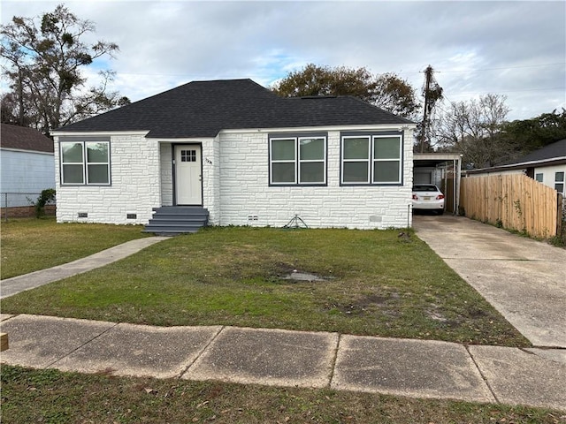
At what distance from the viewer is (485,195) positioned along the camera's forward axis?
15672 millimetres

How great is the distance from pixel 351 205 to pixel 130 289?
8.85 metres

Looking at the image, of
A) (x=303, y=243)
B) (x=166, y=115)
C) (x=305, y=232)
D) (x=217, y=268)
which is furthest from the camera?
(x=166, y=115)

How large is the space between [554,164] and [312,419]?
16.6 meters

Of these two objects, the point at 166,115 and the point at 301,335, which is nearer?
the point at 301,335

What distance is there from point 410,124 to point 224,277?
8747mm

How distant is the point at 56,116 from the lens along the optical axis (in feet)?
103

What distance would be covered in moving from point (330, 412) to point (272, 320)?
1838 mm

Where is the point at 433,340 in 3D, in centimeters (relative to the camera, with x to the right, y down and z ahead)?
(153, 130, 406)

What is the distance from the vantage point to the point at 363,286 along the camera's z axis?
20.1 feet

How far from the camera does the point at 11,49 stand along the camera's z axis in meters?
29.7

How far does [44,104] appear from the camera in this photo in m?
31.5

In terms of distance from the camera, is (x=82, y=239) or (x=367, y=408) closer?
(x=367, y=408)

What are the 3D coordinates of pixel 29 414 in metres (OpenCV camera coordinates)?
(-1.75, 1.40, 2.76)

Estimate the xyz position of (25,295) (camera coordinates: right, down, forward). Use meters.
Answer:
(-3.53, 1.15, 5.50)

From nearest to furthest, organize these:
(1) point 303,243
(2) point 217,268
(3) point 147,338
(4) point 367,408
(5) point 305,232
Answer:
1. (4) point 367,408
2. (3) point 147,338
3. (2) point 217,268
4. (1) point 303,243
5. (5) point 305,232

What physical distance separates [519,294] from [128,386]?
17.4 feet

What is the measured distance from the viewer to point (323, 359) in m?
3.61

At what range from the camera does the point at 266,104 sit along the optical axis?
48.3 ft

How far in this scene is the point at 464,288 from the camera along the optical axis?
6.04 meters

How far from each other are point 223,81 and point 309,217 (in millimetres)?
6994

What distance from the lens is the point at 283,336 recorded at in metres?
4.14
